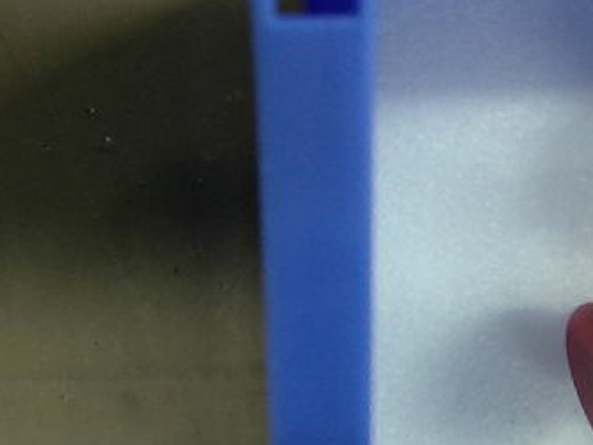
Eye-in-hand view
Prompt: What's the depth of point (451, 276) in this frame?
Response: 9.1 inches

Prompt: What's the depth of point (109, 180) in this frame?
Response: 9.3 inches

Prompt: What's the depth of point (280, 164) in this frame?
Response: 3.3 inches

